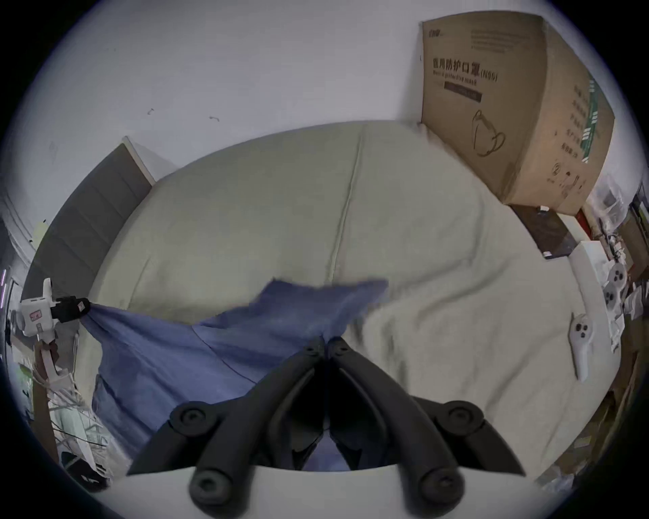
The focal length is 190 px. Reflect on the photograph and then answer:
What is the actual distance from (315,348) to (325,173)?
1.392ft

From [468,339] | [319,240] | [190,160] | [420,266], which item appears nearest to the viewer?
[468,339]

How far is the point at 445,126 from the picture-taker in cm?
48.5

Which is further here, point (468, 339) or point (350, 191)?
point (350, 191)

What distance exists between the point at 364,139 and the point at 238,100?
1.884ft

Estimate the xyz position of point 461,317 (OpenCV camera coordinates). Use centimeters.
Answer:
(18.5, 7.7, 20.9)

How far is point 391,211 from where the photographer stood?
0.333 metres

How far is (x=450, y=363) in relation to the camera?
18.1cm

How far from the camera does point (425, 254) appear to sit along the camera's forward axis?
272 mm

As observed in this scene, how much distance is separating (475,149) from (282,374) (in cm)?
64.3

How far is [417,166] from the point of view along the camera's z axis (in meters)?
0.413

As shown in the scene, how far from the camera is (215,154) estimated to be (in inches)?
28.62

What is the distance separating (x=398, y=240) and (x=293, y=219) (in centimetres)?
19.3

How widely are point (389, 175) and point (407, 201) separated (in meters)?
0.098

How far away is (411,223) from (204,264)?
396 mm

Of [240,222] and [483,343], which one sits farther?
[240,222]

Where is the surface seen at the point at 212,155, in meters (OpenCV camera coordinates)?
(-0.533, -0.500, 0.729)

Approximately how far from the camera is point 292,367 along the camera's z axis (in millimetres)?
75

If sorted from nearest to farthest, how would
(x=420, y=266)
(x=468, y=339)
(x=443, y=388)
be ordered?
(x=443, y=388) < (x=468, y=339) < (x=420, y=266)

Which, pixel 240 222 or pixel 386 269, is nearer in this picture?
pixel 386 269

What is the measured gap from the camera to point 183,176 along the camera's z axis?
0.669 metres

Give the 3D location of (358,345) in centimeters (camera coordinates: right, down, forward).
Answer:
(4.2, 10.4, 21.6)

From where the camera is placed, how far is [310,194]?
39.1 centimetres
